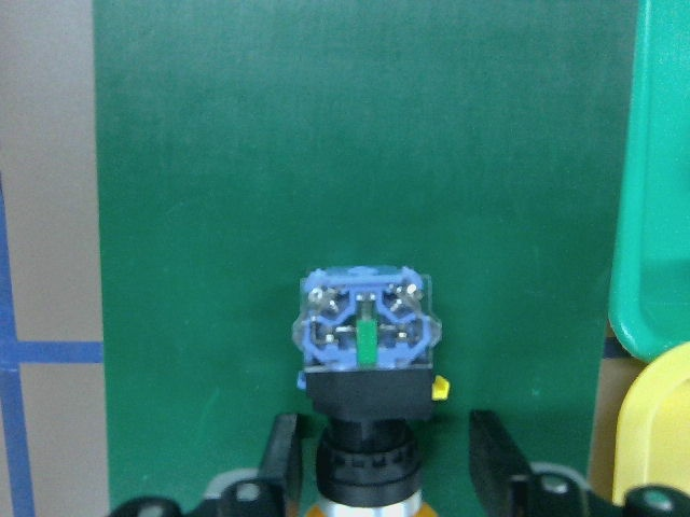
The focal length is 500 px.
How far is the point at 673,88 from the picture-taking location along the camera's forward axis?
207mm

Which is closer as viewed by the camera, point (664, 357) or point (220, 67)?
point (220, 67)

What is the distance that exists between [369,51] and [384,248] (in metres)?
0.055

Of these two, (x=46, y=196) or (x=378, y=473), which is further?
(x=46, y=196)

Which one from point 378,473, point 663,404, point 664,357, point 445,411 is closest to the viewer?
point 378,473

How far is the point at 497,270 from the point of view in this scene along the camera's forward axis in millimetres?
146

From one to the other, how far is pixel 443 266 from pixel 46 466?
0.682 feet

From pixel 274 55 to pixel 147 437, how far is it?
0.389ft

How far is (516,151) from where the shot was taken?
0.465 feet

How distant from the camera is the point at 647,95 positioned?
0.190 m

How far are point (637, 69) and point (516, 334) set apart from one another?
117mm

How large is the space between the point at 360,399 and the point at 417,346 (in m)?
0.020

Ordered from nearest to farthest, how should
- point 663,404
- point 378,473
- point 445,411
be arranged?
point 378,473 < point 445,411 < point 663,404

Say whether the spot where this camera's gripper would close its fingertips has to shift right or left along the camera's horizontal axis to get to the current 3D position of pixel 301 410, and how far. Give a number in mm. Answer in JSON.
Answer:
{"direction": "left", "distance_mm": 26}

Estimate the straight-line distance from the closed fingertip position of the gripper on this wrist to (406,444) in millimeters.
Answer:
28

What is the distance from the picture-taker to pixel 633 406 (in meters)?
0.199

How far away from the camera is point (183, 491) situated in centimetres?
15.4

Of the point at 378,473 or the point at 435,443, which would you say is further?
the point at 435,443

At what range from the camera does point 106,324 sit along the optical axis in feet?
0.477

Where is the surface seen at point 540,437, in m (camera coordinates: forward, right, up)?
(0.154, 0.058, -0.056)

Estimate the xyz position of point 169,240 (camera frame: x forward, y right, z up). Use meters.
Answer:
(0.143, -0.052, 0.004)

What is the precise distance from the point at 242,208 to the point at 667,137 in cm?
18.2

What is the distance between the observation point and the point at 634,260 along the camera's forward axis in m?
0.196

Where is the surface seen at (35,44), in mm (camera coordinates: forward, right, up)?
(202, -129, 86)

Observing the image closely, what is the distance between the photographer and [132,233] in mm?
142

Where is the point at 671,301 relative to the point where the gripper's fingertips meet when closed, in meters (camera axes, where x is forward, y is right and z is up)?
(0.060, 0.131, 0.040)

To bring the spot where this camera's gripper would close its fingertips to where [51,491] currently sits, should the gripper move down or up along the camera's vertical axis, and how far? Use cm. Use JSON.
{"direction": "down", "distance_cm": 5.0}
